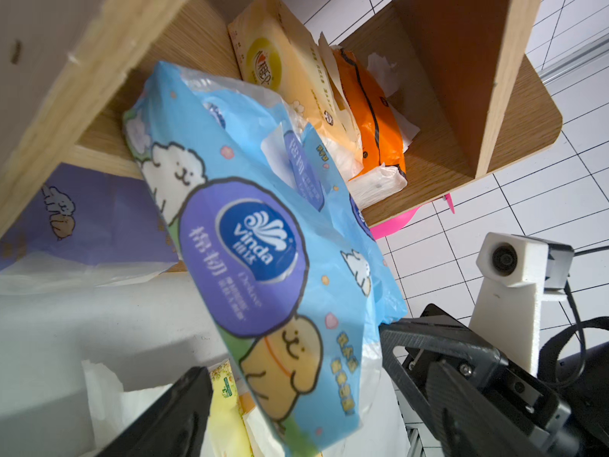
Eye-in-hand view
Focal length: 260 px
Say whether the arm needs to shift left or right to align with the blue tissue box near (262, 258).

left

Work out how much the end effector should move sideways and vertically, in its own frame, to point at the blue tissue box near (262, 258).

1.5 centimetres to the left and 4.3 centimetres up

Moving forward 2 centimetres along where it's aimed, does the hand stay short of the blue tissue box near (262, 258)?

no

